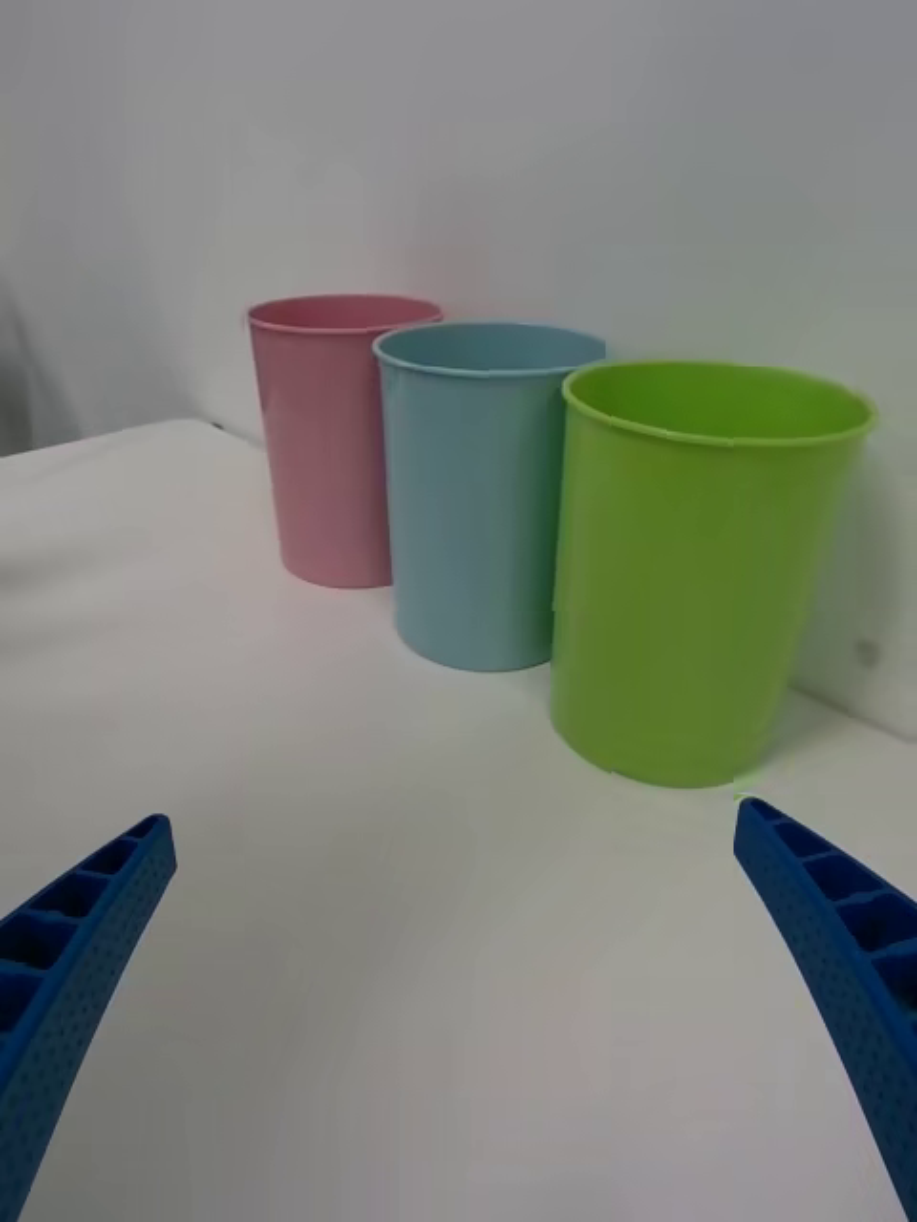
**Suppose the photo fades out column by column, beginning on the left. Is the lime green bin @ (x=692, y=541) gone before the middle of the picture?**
no

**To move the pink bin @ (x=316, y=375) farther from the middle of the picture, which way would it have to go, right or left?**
left

